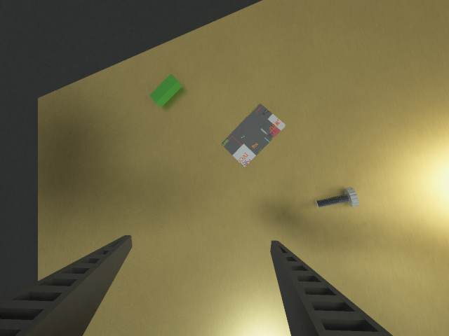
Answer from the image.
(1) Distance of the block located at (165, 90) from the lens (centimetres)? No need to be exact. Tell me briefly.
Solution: The depth of the block located at (165, 90) is 35 cm.
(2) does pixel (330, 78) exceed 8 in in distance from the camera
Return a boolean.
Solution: True
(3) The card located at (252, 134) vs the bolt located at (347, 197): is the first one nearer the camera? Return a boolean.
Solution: False
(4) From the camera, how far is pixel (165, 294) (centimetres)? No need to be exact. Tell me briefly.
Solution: The distance between the lens and pixel (165, 294) is 32 cm.
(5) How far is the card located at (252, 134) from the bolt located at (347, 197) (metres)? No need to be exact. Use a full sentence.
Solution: The bolt located at (347, 197) lies at a distance from the card located at (252, 134) of about 0.15 m.
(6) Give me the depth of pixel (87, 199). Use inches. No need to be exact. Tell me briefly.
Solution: The z-distance from the camera to pixel (87, 199) is 15 in.
